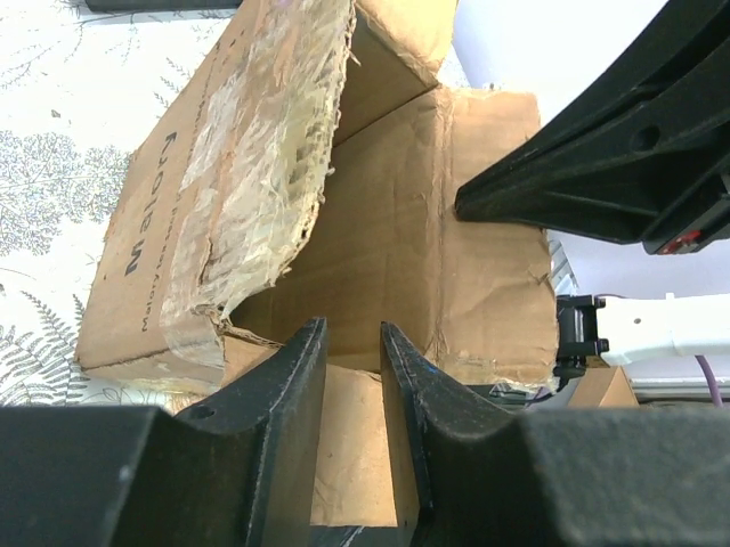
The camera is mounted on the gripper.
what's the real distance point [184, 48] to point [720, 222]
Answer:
40.4 cm
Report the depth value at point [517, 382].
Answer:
19.1 cm
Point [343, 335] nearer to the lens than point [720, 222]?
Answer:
No
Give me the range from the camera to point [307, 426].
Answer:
9.4 cm
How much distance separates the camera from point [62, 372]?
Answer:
28.2 cm
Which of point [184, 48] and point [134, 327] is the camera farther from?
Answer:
Point [184, 48]
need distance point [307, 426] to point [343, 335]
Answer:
14.0 cm
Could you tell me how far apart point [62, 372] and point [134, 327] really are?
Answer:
12.7 cm
